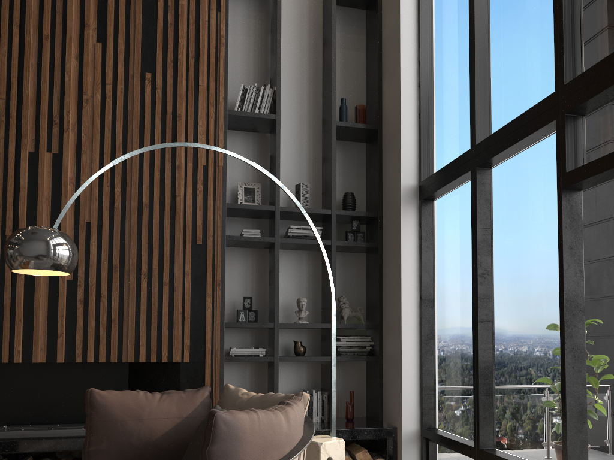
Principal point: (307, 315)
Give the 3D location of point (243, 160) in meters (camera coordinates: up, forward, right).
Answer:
(0.96, 3.24, -0.39)

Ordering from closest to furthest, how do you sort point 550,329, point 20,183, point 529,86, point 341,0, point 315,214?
point 550,329
point 529,86
point 20,183
point 315,214
point 341,0

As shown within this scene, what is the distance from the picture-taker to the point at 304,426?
2.82 m

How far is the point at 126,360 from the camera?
4.09m

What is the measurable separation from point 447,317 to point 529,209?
1194 mm

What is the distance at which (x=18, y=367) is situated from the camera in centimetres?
433

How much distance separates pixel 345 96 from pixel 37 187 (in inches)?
115

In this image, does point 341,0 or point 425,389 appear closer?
point 425,389

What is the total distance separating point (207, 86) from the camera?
14.3ft

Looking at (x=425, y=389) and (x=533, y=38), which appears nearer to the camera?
(x=533, y=38)

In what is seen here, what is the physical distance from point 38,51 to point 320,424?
12.3 ft

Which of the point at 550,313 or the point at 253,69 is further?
the point at 253,69

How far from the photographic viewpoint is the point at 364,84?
5194 mm

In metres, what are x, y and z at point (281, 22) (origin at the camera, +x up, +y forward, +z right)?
(2.81, 5.03, -0.24)

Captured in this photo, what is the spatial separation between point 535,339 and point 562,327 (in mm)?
375

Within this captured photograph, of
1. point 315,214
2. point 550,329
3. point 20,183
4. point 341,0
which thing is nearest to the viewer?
point 550,329

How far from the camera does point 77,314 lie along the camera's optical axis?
4024mm

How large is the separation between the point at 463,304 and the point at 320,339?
1.52m

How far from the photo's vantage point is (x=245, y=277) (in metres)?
4.83

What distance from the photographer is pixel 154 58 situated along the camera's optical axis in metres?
4.27

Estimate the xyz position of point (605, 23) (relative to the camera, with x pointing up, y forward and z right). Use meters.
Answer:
(1.46, 2.61, 1.49)

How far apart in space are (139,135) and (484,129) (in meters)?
2.64

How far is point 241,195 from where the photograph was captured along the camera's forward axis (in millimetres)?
4861
